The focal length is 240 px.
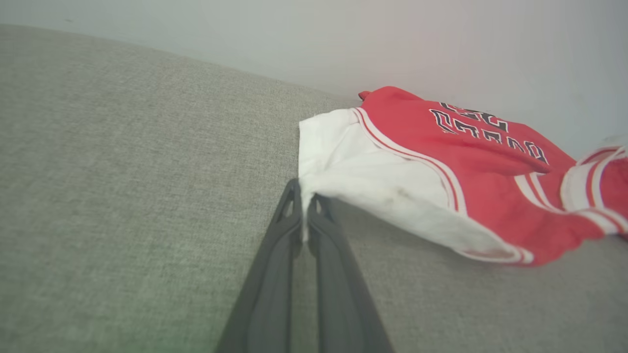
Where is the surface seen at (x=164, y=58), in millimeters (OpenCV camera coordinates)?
(-137, -103, 220)

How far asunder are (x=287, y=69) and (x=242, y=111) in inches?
9.51

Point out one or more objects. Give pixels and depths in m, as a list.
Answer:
- pale wall (343, 39): 0.365 m

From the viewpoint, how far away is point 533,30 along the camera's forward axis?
13.94 inches

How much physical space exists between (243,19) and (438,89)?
0.345 metres

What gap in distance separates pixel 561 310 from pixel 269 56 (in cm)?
42.5

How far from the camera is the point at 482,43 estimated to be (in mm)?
369

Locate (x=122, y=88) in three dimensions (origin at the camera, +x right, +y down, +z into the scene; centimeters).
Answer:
(-13.6, -5.8, 16.8)

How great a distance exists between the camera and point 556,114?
45.7 centimetres

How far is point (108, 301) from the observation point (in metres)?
0.083

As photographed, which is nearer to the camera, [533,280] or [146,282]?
[146,282]

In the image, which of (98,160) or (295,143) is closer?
(98,160)

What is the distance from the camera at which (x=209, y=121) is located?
0.549 ft

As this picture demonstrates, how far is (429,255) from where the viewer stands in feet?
0.450

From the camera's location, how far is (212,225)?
0.375 ft

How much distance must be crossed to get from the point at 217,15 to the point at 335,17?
171mm

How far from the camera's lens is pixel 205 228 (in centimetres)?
11.2

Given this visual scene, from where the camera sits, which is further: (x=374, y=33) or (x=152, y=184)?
(x=374, y=33)
